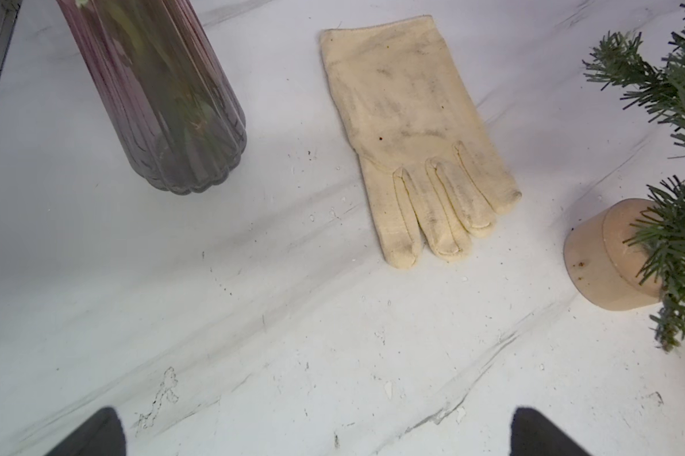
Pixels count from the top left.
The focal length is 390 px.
The longest measurement of the cream glove is around 0.246 m.
The scene depth at the cream glove is 0.371 m.
